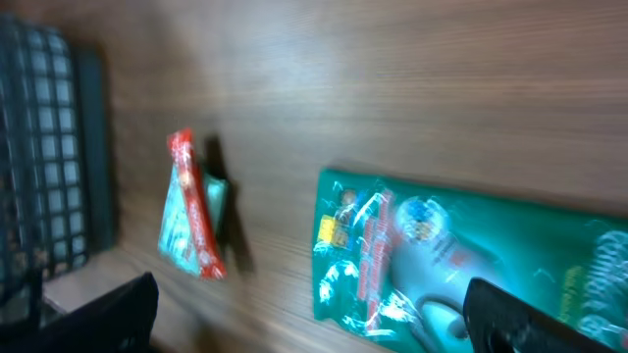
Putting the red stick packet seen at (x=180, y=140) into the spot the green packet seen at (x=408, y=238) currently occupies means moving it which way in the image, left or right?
Right
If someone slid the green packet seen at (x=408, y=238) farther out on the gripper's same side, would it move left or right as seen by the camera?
Right
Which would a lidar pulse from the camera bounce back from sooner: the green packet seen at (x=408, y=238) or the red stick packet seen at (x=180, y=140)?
The green packet
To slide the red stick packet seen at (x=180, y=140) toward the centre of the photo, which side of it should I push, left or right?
Left
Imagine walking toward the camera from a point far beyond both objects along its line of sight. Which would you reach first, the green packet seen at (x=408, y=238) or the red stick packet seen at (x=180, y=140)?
The red stick packet
